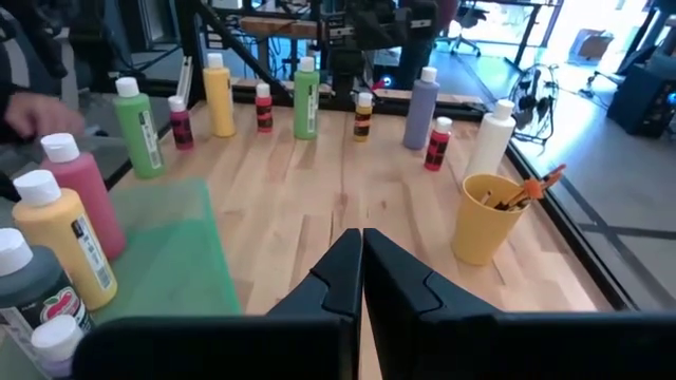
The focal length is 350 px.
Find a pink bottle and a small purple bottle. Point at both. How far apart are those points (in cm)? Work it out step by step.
Pink bottle: at (71, 164), depth ~ 35.9 cm
Small purple bottle: at (426, 88), depth ~ 65.6 cm
Difference in the image plane ~ 48.1 cm
Depth difference = 65.6 - 35.9 = 29.7 cm
Total distance = sqrt(difference in the image plane**2 + depth difference**2) = sqrt(48.1**2 + 29.7**2) = 56.5 cm
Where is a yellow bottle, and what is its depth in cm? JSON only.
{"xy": [53, 223], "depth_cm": 30.4}
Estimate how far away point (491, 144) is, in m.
0.55
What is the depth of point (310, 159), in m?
0.67
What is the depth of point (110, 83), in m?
0.89
